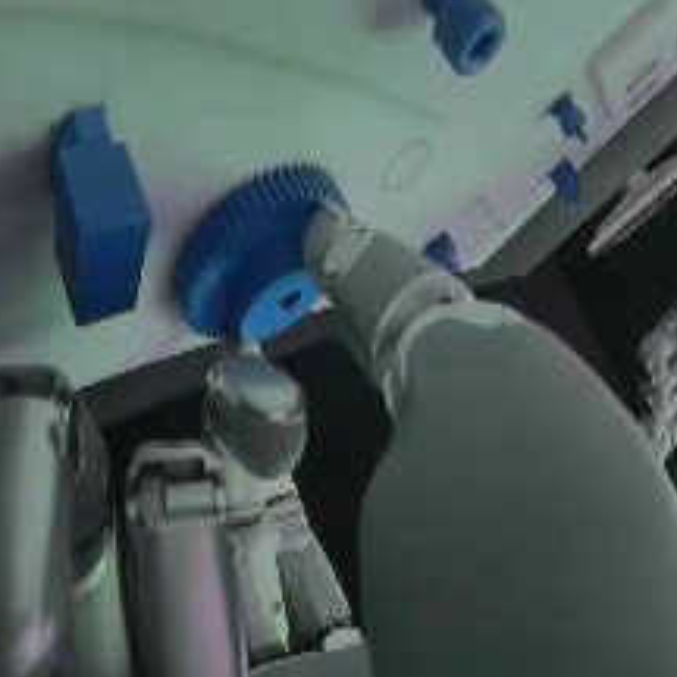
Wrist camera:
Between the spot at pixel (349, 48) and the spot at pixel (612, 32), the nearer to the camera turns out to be the spot at pixel (349, 48).
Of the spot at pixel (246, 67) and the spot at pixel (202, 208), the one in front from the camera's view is the spot at pixel (246, 67).
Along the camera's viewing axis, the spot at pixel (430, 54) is 11.7 cm out.
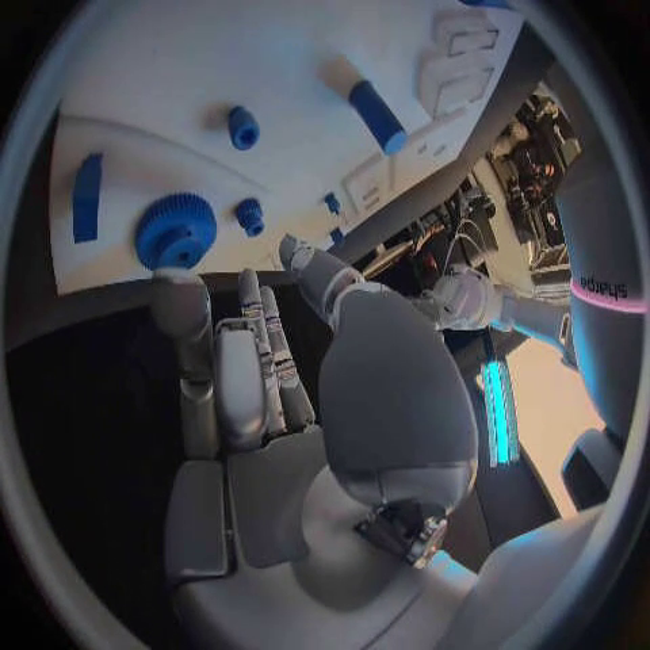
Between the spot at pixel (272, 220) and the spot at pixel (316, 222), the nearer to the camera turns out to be the spot at pixel (272, 220).
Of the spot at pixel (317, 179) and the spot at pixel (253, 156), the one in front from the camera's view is the spot at pixel (253, 156).
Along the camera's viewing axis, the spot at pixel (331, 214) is 24.5 cm out.
